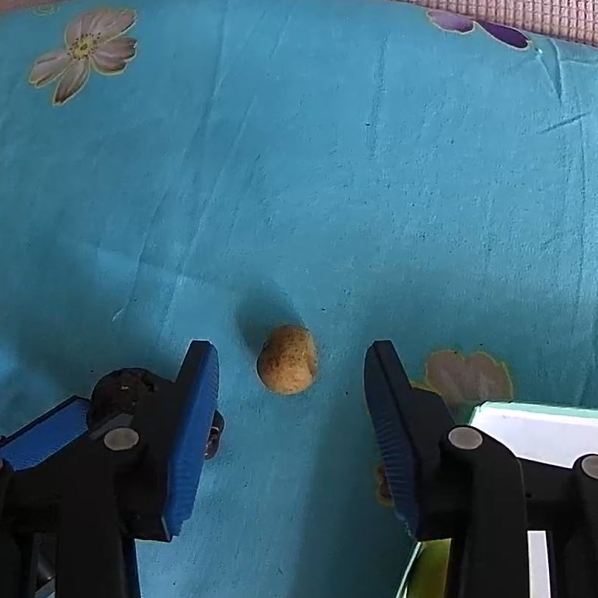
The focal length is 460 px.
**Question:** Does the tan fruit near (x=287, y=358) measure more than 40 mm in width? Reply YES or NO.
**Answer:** NO.

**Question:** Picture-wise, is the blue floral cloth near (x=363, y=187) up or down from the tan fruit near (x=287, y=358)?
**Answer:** Up.

